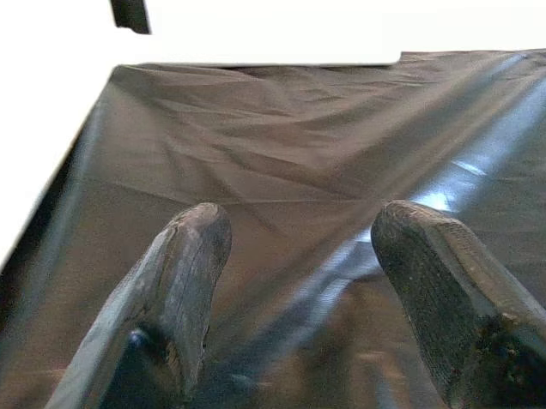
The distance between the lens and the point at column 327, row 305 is 147mm.
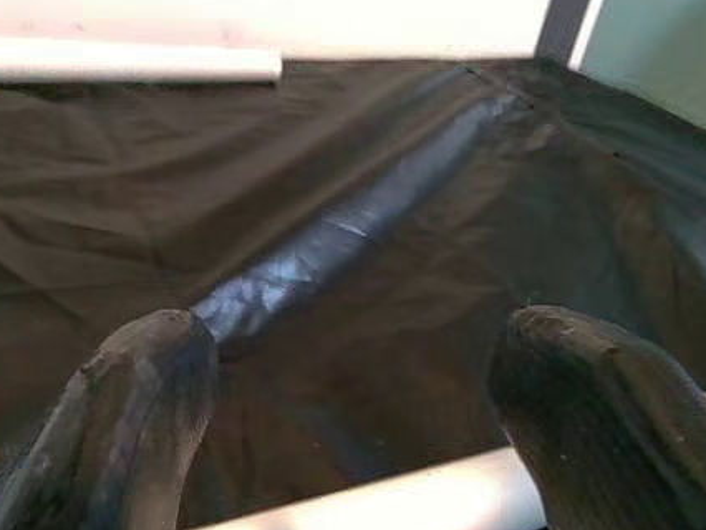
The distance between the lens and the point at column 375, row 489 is 204mm.
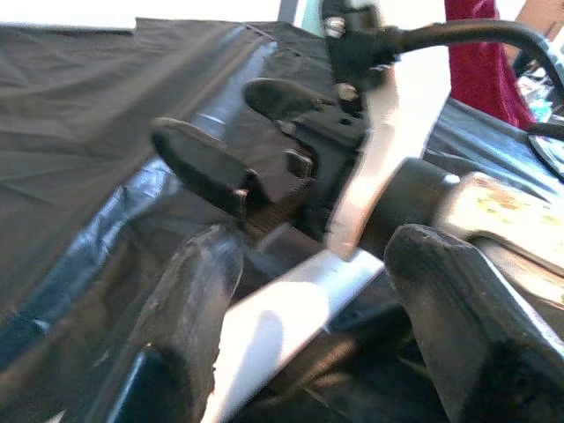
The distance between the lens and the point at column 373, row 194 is 144mm.
